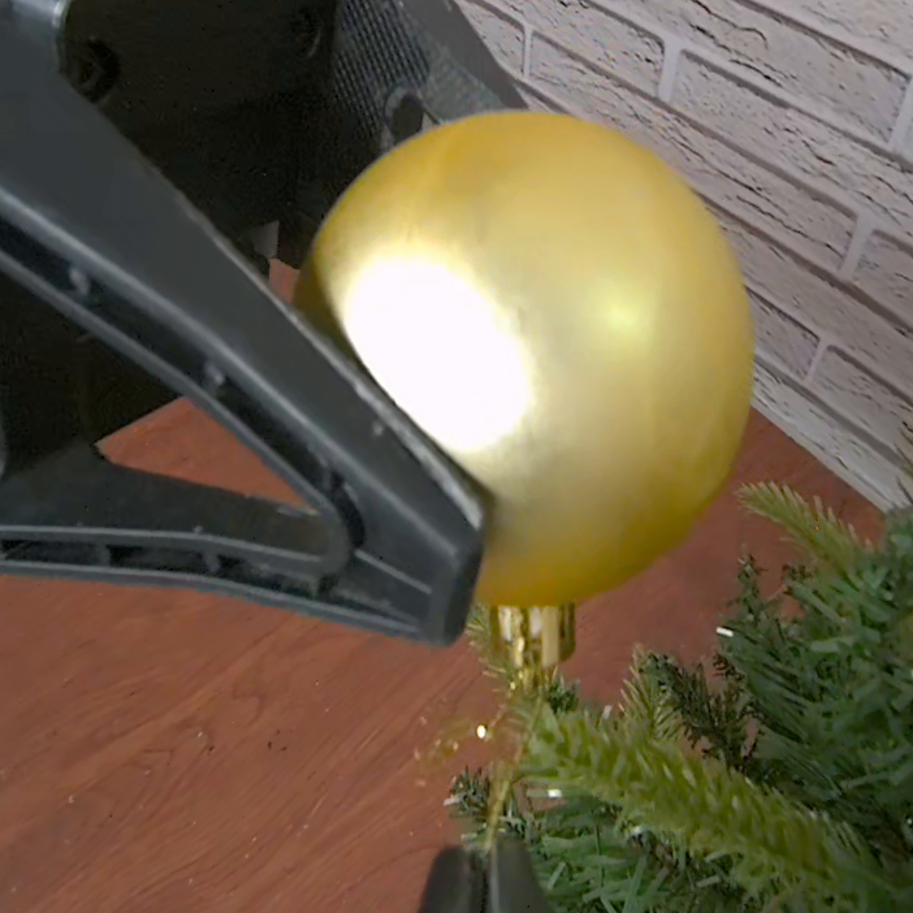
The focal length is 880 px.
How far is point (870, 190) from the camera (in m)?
0.527
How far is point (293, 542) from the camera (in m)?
0.100
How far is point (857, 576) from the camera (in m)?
0.155
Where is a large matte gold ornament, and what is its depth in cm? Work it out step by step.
Pixel: (552, 353)
Endpoints: (433, 129), (664, 554)
Size in pixels = √((664 - 433)² + (554 - 129)²) = 484 px
Physical size ≈ 5.4 cm
Depth = focal length × physical size / size in pixels = 880 × 5.4 / 484 = 9.8 cm
